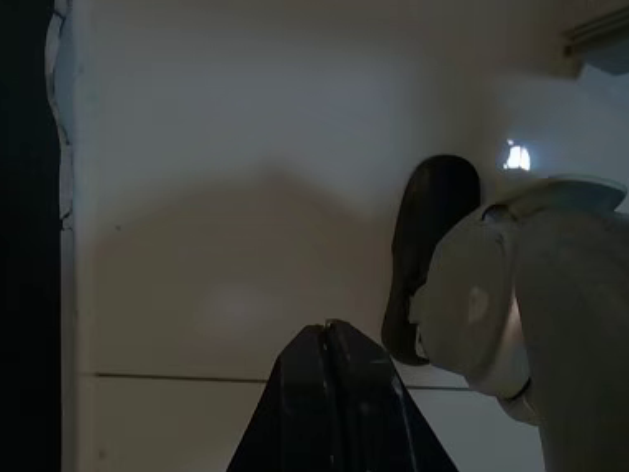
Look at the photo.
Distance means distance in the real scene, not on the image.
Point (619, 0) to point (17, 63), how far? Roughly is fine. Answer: 48 cm
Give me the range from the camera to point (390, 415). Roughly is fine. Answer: 8 cm
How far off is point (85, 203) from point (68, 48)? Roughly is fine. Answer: 13 cm
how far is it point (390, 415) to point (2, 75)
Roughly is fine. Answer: 56 cm
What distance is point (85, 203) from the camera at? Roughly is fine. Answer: 57 cm
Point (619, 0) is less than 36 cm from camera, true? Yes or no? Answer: no
